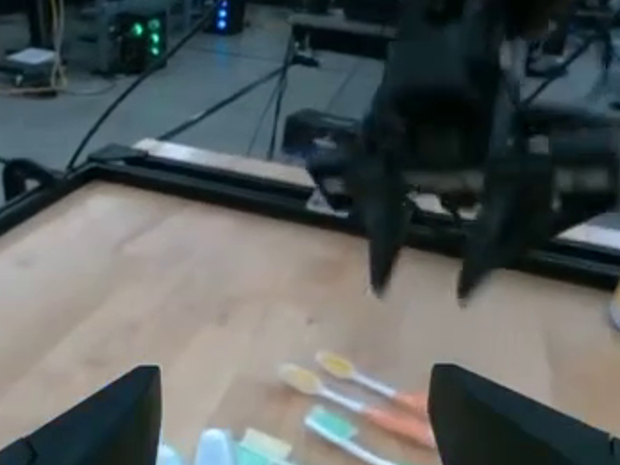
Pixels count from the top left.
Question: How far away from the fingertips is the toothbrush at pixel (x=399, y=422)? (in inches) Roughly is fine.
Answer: 13 in.

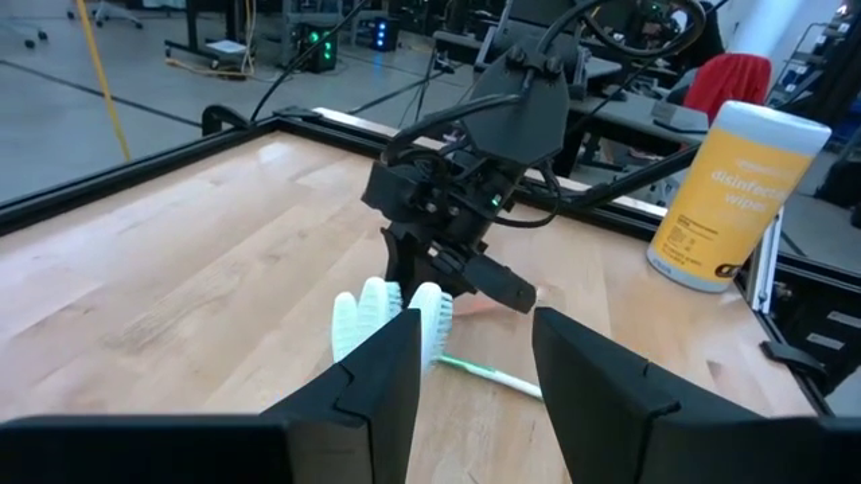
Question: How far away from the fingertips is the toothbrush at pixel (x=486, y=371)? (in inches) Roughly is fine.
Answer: 10 in.

